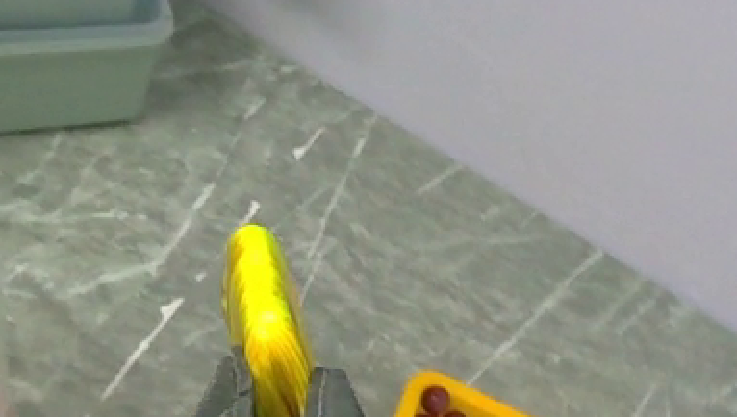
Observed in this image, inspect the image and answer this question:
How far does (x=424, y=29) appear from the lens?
28.11 inches

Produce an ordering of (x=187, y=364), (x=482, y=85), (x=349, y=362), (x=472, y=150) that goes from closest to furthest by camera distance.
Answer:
(x=187, y=364)
(x=349, y=362)
(x=482, y=85)
(x=472, y=150)

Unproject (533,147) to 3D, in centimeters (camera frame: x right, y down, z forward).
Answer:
(14.2, -5.2, 73.9)

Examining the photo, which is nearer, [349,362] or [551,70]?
[349,362]

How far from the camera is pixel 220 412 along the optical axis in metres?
0.113

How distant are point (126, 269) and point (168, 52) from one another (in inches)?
9.11

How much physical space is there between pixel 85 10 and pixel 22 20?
44mm

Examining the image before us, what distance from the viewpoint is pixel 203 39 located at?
0.781 meters

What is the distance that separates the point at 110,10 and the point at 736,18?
0.435 metres

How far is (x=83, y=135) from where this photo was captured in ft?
2.232

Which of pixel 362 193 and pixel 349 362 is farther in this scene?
pixel 362 193

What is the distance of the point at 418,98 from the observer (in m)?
0.764

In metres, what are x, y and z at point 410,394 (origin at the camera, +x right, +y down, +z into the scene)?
(0.028, 0.127, 0.562)

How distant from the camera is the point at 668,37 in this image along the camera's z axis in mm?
620

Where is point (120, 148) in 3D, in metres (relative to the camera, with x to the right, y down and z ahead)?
(-0.205, -0.049, 0.683)

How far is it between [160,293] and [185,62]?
0.239m

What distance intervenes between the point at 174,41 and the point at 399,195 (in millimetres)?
250

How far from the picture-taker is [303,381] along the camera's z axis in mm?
130

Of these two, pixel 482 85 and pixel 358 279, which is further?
pixel 482 85

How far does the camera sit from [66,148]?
66.7 cm

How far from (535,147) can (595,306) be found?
0.149 meters

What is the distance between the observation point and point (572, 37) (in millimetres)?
655

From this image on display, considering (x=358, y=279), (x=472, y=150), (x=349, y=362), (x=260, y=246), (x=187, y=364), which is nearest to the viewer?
(x=260, y=246)
